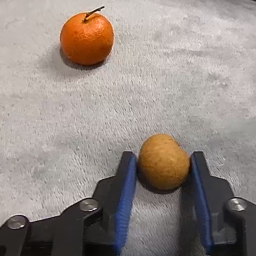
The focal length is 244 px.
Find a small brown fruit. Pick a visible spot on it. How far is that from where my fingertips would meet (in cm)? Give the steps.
Where the fingertips would meet: pixel (162, 159), depth ≈ 13.1 cm
Small brown fruit: pixel (163, 166), depth ≈ 10.8 cm
Forward = object depth - fingertip depth = 10.8 - 13.1 = -2.3 cm
Right of the fingertips ≈ 0.0 cm
Down from the fingertips ≈ -0.2 cm
Total distance = √(forward² + right² + down²) = √((-2.3)² + 0.0² + (-0.2)²) = 2.3 cm
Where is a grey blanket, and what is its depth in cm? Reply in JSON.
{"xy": [30, 134], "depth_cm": 11.7}
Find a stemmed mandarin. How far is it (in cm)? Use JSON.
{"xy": [86, 38], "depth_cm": 14.3}
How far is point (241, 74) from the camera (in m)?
0.19
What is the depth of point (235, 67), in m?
0.19
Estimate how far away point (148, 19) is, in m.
0.20
